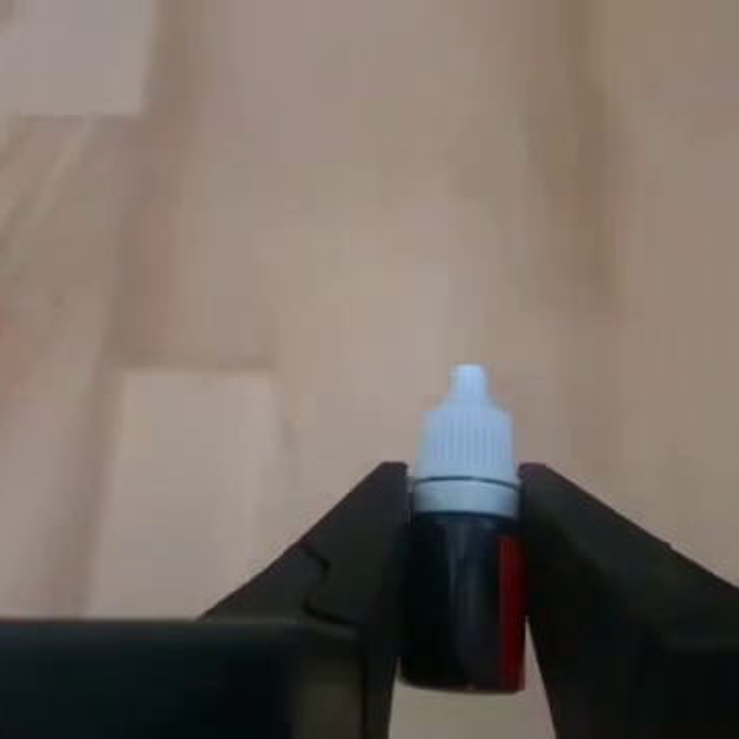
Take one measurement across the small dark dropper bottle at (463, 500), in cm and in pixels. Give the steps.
Real span: about 4.7 cm
Endpoints: (463, 366), (463, 690)
Span in pixels = 690 - 366 = 324 px
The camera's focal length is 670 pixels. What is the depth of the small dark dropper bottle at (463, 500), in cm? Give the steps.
Distance = focal length * real span / span in pixels = 670 * 4.7 / 324 = 9.7 cm
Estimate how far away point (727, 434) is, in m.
0.173
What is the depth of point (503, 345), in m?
0.178
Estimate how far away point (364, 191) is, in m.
0.190
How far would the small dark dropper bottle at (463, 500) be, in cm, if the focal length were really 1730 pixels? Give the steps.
Distance = focal length * real span / span in pixels = 1730 * 4.7 / 324 = 25.1 cm
